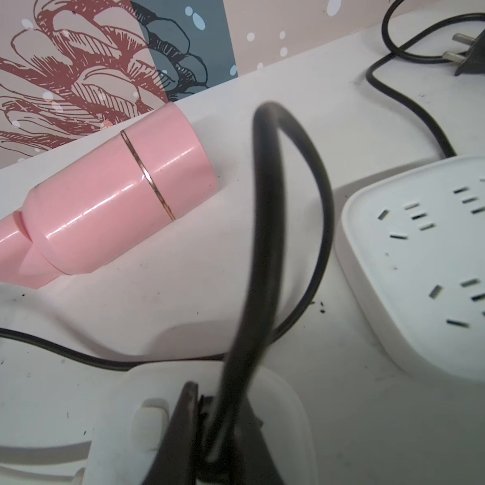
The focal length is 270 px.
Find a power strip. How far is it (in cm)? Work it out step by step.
Pixel: (469, 251)
Edges: (469, 156), (469, 380)
Size in the image = 380 − 156 = 224 px
Real size ≈ 10.9 cm
Depth = focal length × real size ÷ size in the image = 270 × 10.9 ÷ 224 = 13.1 cm
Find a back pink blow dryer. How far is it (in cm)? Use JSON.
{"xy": [146, 177], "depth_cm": 16.6}
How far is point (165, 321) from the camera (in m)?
0.177
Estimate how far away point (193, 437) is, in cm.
7.1
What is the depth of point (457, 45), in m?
0.235
